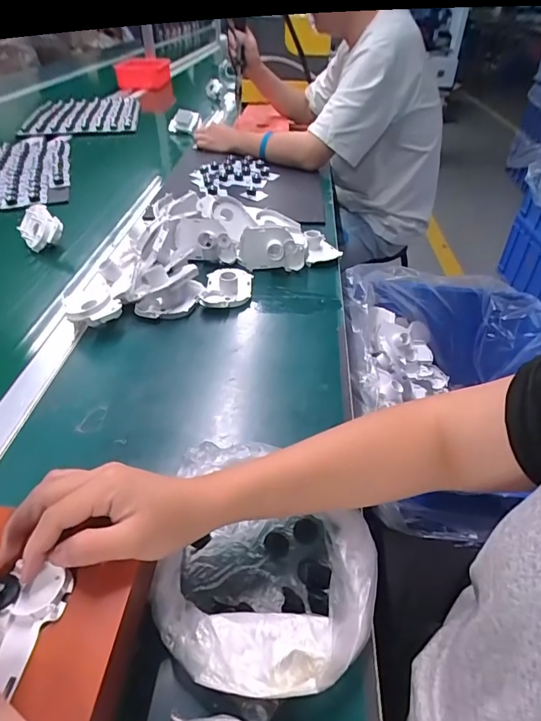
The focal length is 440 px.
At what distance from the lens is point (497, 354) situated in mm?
914

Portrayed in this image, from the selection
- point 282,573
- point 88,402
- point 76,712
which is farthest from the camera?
point 88,402

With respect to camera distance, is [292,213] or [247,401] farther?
[292,213]

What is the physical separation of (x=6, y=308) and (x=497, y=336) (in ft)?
3.430

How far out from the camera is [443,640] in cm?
35.4

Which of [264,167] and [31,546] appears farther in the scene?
[264,167]

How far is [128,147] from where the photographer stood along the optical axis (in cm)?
120.0

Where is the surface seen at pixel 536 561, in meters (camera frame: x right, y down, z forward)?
(0.142, 0.107, 0.233)

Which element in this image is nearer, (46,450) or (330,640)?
(330,640)

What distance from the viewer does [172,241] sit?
70.2 cm

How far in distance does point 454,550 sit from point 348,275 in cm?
54.3

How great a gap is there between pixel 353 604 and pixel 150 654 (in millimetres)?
150

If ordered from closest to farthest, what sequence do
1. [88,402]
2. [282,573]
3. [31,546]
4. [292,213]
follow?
[31,546]
[282,573]
[88,402]
[292,213]

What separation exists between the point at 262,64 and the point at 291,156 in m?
0.264

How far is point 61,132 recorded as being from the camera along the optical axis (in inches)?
47.61

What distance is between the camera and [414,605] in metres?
0.474

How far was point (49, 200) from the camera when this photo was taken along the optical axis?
34.82 inches

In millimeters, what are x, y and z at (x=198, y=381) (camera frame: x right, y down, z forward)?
(-85, 25, 512)

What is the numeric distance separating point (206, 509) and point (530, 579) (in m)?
0.194

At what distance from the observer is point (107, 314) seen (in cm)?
54.5

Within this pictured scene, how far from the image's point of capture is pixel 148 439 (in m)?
0.446

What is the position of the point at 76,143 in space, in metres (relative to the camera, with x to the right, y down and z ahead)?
(-0.519, -0.582, 1.169)

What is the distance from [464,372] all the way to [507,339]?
13.1 cm
